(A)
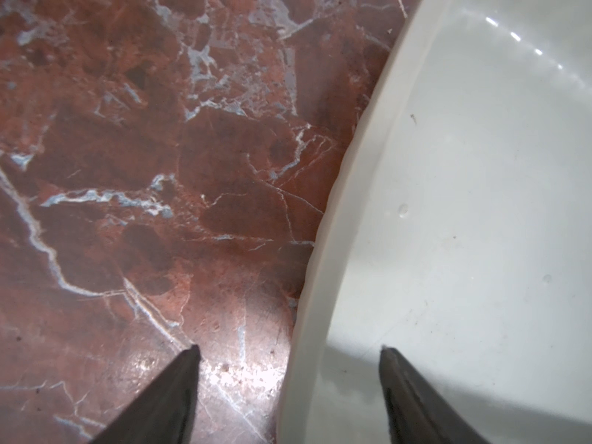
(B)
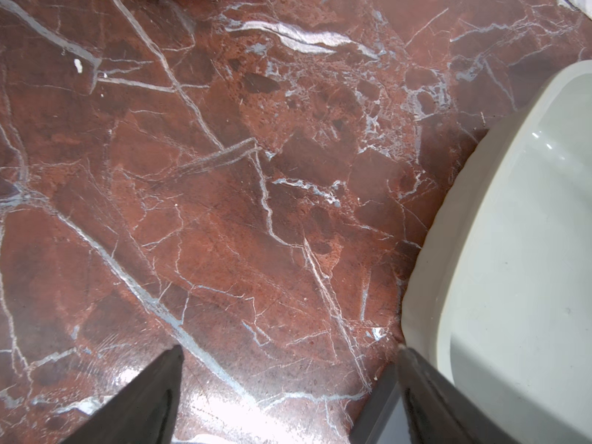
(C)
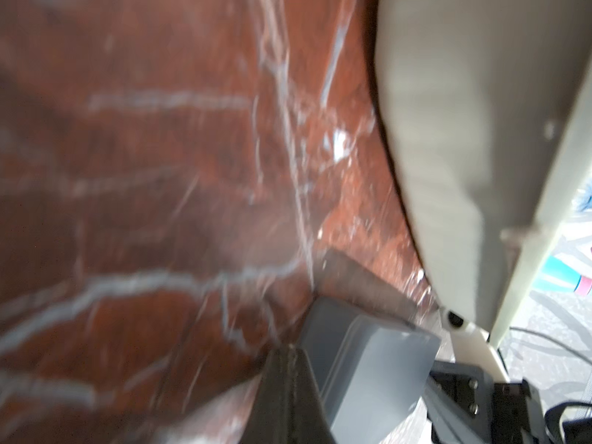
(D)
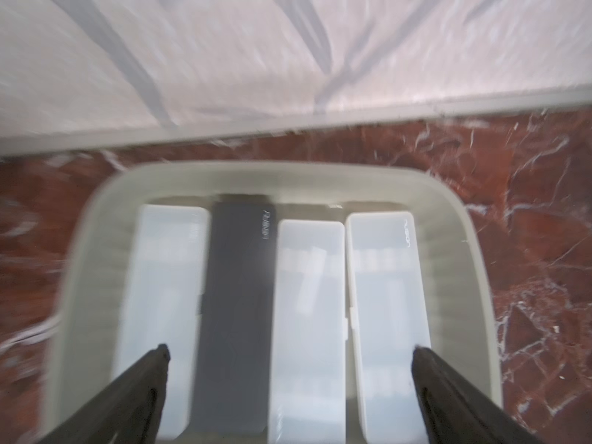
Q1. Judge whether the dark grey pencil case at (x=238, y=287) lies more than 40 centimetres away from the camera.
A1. Nope

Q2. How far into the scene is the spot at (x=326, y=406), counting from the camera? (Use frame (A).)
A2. Roughly 15.0 centimetres

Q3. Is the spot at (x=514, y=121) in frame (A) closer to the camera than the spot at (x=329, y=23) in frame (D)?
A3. Yep

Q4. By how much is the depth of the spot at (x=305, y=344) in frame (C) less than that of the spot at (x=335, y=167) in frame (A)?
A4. 3.0 centimetres

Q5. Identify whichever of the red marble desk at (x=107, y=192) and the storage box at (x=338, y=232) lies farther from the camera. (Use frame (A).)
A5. The red marble desk

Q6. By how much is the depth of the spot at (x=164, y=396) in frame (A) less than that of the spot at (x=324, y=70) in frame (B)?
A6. 12.8 centimetres

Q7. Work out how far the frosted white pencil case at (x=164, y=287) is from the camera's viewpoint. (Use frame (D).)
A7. Roughly 23.7 centimetres

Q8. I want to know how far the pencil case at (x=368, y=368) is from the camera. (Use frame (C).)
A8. Roughly 10.7 centimetres

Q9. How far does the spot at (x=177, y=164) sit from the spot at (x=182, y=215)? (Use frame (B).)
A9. Roughly 3.4 centimetres

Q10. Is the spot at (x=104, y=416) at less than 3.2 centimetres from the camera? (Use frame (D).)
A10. Nope

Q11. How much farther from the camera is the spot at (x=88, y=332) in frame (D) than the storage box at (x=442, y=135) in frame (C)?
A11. 12.5 centimetres

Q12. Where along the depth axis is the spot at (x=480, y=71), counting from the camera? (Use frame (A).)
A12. Roughly 14.4 centimetres

